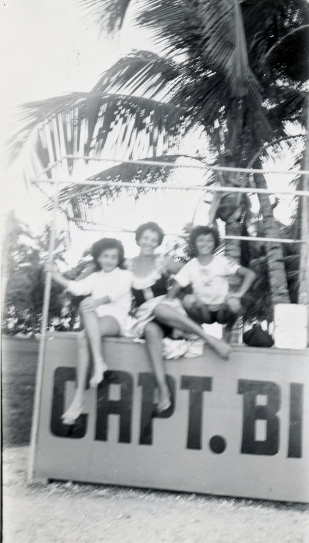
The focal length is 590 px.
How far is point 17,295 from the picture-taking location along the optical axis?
5156 millimetres

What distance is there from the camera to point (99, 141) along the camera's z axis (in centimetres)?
458

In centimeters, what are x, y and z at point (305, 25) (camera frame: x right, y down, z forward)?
(118, -193, 464)

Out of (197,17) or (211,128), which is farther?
(211,128)

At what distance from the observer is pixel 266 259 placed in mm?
6652

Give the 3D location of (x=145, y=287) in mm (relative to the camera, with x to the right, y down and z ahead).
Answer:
(-52, 95, 3465)

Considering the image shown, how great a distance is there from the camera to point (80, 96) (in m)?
4.34

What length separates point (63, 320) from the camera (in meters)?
5.46

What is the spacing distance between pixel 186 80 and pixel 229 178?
892mm

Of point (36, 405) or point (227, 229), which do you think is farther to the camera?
point (227, 229)

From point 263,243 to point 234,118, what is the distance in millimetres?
2420

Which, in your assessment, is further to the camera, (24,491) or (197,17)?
(197,17)

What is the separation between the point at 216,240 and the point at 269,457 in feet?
4.17

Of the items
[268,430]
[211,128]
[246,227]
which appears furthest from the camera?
[246,227]

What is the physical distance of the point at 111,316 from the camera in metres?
3.41

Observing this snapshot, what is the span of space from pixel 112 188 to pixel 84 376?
2389mm

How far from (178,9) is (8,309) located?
8.94 ft

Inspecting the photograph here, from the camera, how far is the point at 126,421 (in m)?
3.37

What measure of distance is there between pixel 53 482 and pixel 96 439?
36cm

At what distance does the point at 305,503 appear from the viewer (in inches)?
127

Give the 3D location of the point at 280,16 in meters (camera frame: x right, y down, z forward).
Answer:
(1.03, -2.10, 4.86)

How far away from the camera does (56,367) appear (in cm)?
346

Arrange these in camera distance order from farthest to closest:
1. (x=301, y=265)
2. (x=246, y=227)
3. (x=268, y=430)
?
(x=246, y=227)
(x=301, y=265)
(x=268, y=430)
